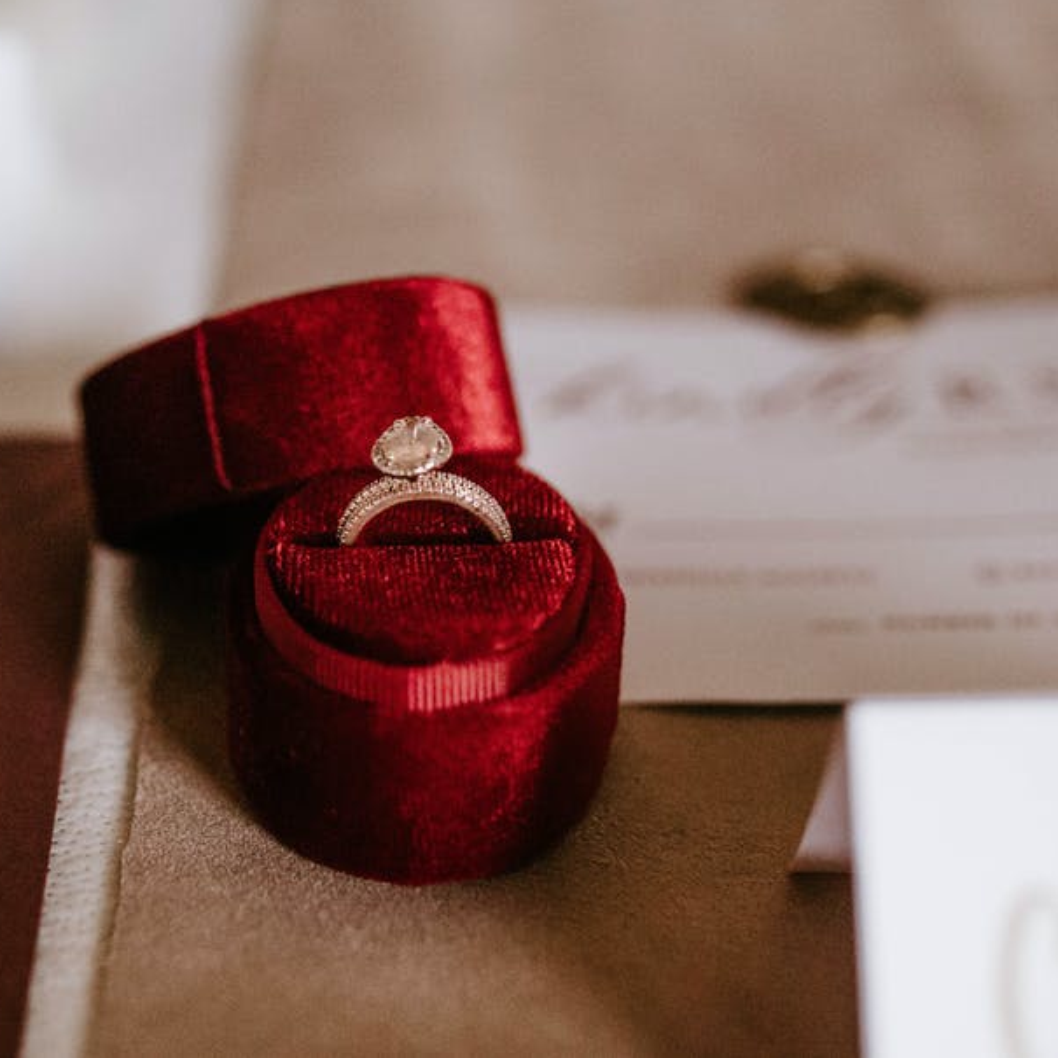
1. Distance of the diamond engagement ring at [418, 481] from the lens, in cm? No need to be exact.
21
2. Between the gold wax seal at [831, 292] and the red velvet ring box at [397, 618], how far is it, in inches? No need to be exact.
6
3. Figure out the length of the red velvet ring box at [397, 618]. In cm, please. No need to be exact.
7
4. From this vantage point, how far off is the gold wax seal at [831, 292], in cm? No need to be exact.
32
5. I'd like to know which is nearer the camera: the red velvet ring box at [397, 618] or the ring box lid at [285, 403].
red velvet ring box
